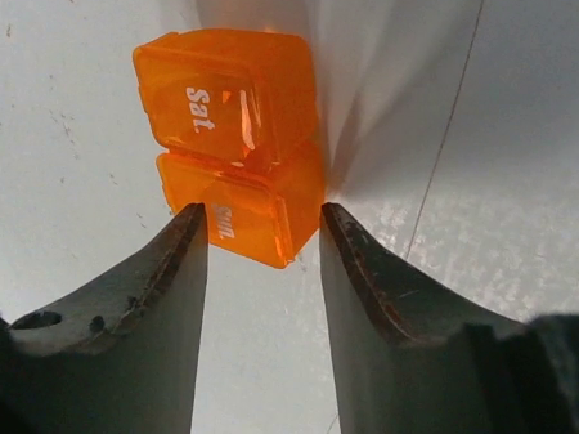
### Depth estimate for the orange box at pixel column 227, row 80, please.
0.121 meters

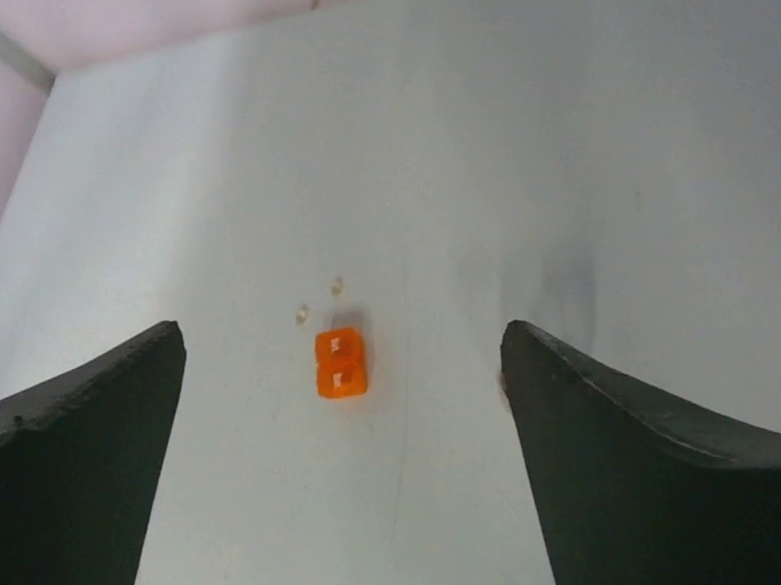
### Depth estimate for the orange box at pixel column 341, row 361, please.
0.494 meters

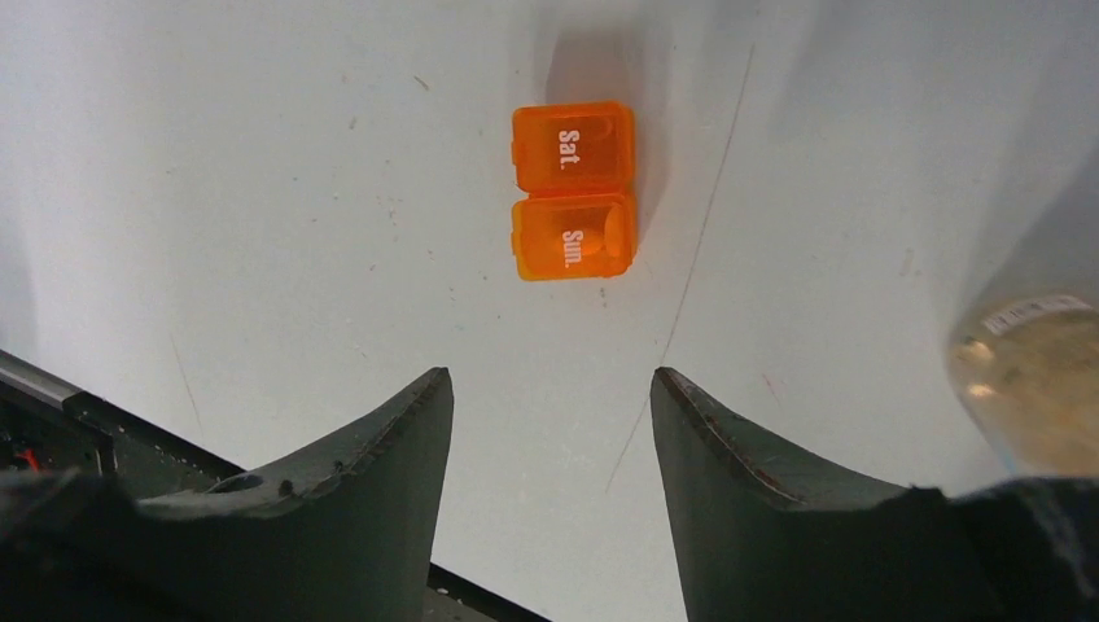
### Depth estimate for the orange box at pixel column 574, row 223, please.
0.189 meters

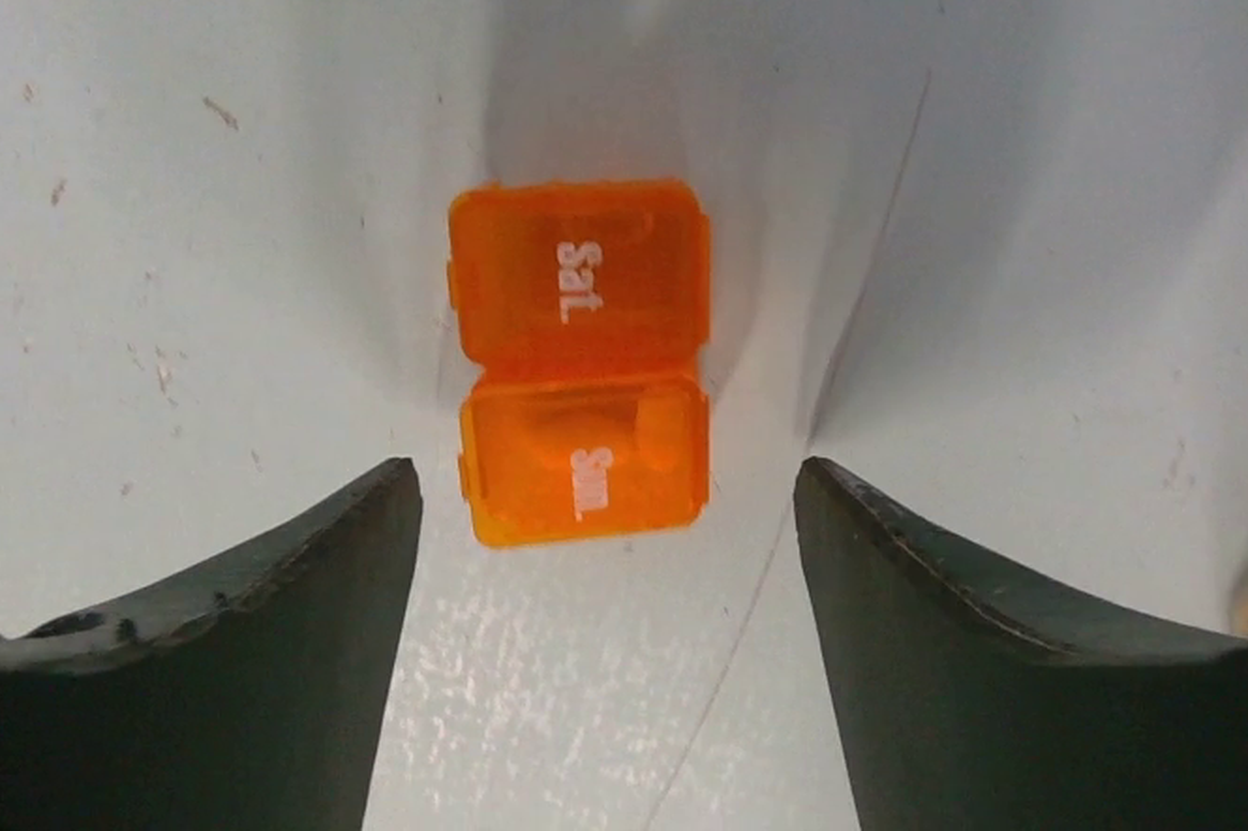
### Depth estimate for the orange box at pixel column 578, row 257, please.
0.124 meters

